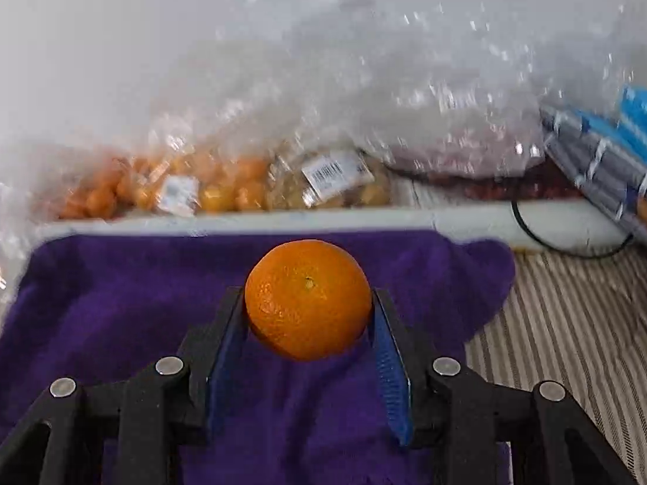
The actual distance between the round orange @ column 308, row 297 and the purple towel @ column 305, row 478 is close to 11.3cm.
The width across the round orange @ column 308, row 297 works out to 3.9cm.
